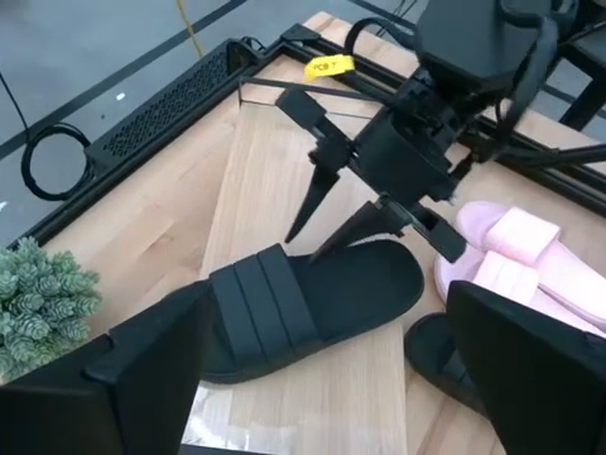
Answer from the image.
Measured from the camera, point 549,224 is 0.578m away.
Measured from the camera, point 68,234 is 0.558m away.
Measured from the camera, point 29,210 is 1.501m away.
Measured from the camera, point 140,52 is 2.063m away.
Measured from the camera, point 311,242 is 0.419m away.
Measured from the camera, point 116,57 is 2.023m away.
